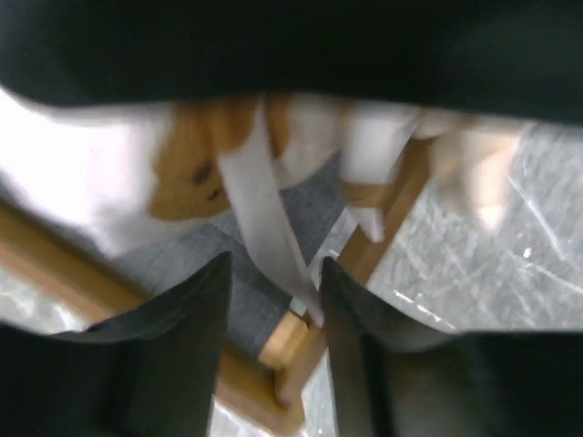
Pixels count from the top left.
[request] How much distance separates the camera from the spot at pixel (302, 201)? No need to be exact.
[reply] It's roughly 20 centimeters from the lens.
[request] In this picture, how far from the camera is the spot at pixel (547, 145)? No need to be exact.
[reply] About 29 centimeters.
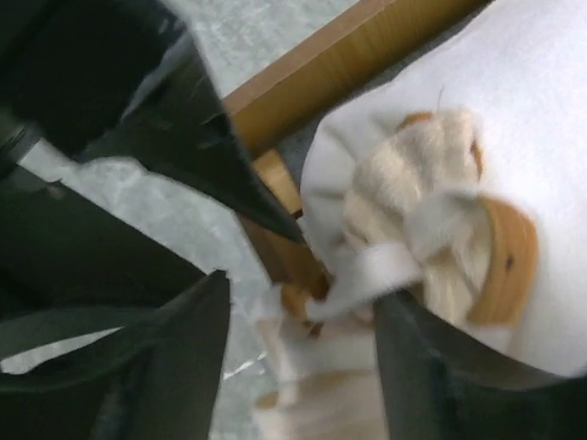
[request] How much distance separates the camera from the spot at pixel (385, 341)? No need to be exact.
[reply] It's roughly 11 centimeters from the lens.
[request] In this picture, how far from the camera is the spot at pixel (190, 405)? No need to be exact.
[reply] About 10 centimeters.
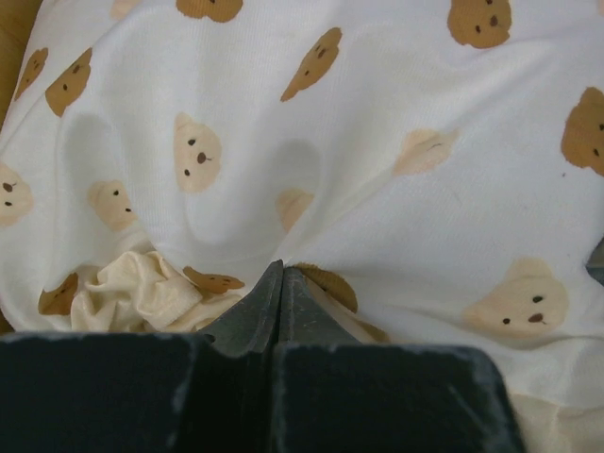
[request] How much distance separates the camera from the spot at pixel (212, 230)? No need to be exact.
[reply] It's roughly 19 centimeters from the lens.
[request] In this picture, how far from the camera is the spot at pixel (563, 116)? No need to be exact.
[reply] About 15 centimeters.
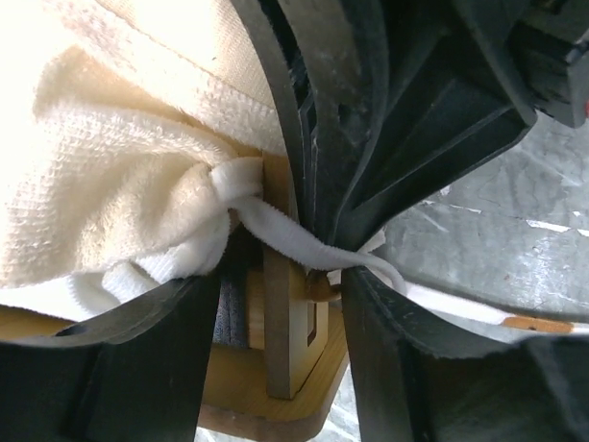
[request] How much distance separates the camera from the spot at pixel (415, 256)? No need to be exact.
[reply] It's roughly 21 centimeters from the lens.
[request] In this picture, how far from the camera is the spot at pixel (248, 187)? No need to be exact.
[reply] About 11 centimeters.
